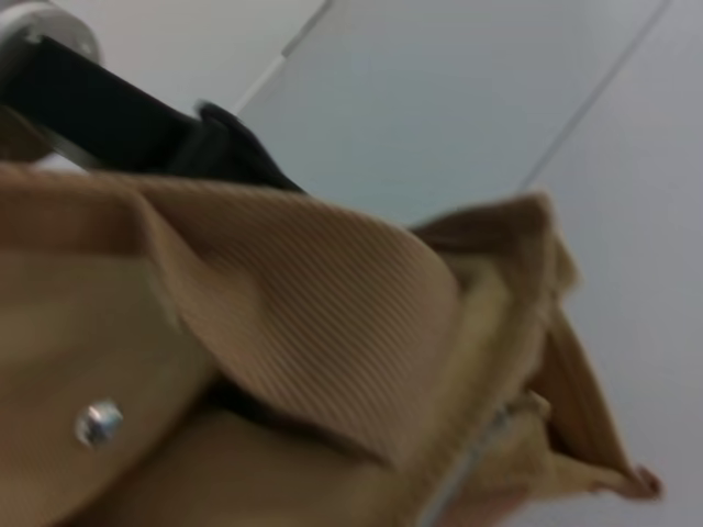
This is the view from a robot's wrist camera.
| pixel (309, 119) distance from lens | 31 in |
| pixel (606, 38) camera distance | 27 in |
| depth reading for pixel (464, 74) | 28 in |
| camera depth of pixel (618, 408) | 21 in |
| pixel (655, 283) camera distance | 22 in |
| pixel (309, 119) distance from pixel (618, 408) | 18 in |
